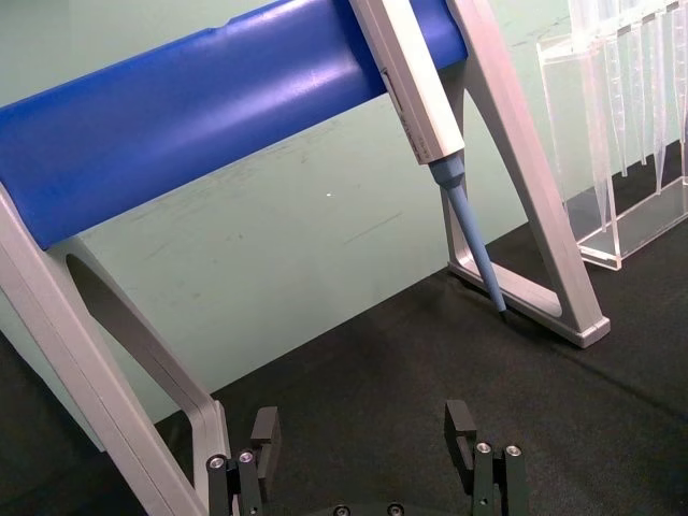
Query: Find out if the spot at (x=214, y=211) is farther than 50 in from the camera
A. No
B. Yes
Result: A.
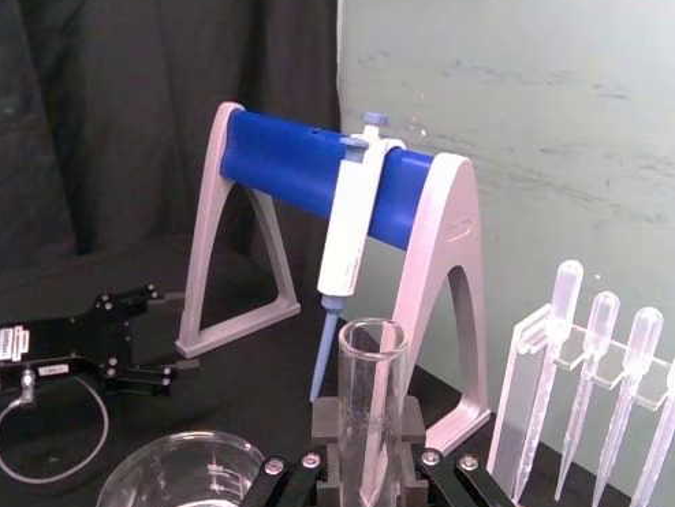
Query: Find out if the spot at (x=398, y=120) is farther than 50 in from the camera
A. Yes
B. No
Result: B.
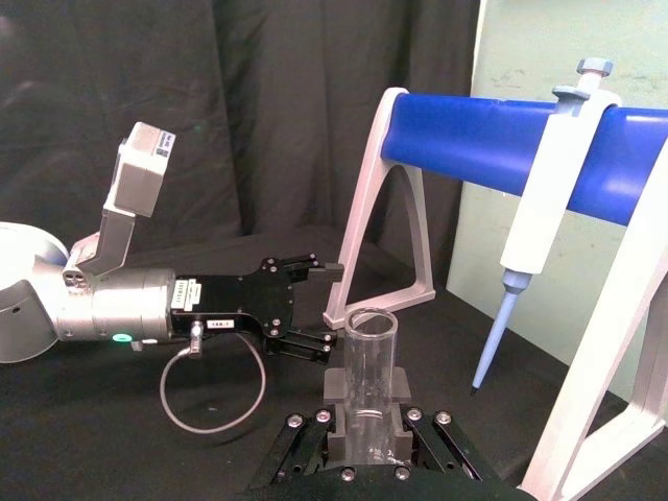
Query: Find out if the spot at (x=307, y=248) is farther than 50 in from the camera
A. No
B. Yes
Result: A.
